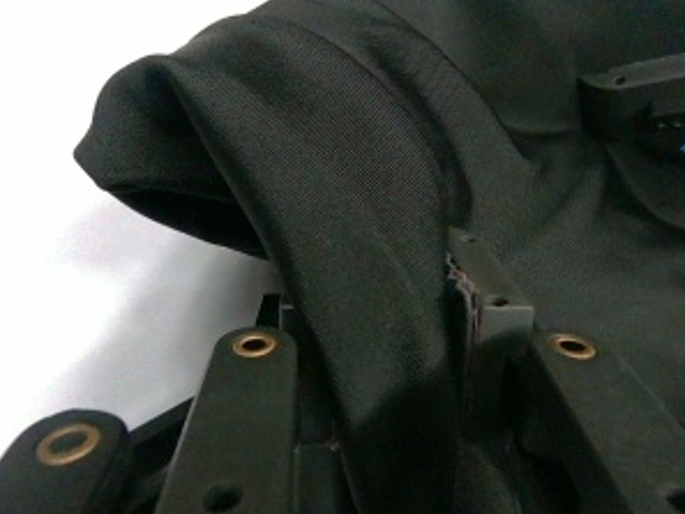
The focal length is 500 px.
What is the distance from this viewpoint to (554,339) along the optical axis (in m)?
0.07

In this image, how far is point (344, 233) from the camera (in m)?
0.08

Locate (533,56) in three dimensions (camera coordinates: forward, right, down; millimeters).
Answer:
(163, 63, -66)

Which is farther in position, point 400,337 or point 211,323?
point 211,323

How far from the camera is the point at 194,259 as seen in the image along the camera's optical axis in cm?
14.2

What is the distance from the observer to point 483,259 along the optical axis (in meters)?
0.09

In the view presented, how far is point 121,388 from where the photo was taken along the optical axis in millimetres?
121

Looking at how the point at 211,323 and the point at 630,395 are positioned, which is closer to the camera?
the point at 630,395

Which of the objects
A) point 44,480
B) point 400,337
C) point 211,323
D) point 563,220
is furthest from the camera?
point 563,220

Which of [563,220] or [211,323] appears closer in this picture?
[211,323]

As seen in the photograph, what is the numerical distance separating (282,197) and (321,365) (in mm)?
28

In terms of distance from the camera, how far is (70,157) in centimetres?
14.3

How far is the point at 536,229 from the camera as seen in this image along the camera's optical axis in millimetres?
173

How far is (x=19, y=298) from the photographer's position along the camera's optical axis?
12.4 cm

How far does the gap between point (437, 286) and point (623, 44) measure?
12.2 centimetres

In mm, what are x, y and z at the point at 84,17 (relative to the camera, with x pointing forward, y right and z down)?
(168, -88, -82)

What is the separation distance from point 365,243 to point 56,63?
135 millimetres

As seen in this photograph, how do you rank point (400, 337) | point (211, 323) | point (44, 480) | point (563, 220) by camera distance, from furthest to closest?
point (563, 220)
point (211, 323)
point (400, 337)
point (44, 480)

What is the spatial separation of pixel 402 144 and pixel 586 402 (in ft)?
0.16

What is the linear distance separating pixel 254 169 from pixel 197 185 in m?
0.02

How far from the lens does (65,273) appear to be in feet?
0.42

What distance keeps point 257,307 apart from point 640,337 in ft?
0.42

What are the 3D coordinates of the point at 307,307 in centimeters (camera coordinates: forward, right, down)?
(8.0, -0.6, 0.8)
